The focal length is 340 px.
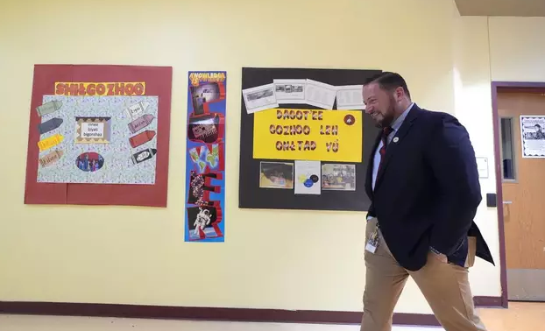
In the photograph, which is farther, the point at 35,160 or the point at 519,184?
the point at 519,184

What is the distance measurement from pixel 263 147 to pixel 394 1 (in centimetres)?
157

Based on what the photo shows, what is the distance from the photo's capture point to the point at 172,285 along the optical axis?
2.54m

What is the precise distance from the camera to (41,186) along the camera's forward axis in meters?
2.62

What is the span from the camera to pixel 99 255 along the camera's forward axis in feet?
8.44

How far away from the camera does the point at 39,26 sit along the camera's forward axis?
2.73 m

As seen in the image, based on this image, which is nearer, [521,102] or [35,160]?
[35,160]

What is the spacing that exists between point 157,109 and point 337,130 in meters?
1.41

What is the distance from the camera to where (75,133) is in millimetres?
2638

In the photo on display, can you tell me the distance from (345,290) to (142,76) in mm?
2271

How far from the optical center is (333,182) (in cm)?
254

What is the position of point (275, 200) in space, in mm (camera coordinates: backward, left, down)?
(-2547, -24, 270)

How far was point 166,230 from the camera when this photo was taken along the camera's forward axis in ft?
8.44

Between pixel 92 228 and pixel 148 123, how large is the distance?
36.3 inches

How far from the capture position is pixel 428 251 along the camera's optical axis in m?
1.33

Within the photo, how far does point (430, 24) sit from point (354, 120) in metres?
1.00

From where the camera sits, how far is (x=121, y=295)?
2544 mm

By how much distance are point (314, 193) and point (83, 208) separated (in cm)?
179

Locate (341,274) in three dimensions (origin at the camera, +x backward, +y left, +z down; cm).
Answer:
(-251, -52, 82)

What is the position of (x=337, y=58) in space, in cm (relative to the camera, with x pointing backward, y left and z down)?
(-263, -51, -84)

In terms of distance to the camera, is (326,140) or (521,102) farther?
(521,102)
